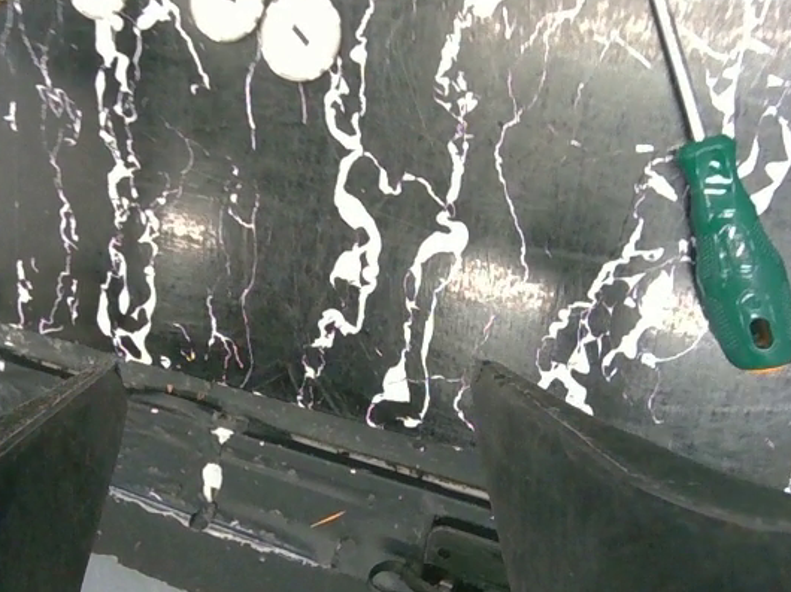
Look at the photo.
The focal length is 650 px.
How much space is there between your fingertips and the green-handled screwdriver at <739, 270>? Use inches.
7 in

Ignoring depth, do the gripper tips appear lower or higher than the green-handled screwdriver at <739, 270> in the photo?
lower

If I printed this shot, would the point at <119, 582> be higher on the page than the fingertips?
no

